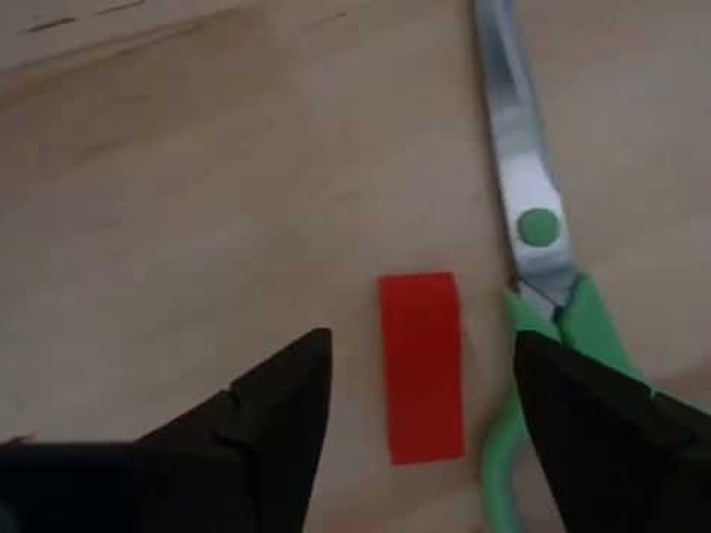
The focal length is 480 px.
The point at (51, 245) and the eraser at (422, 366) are 0.095 m apart.
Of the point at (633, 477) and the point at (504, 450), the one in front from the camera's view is the point at (633, 477).
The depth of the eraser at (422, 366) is 0.126 m.
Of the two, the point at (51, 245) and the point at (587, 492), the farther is the point at (51, 245).
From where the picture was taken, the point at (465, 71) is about 0.122 m away.
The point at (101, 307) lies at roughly 0.120 m from the camera.
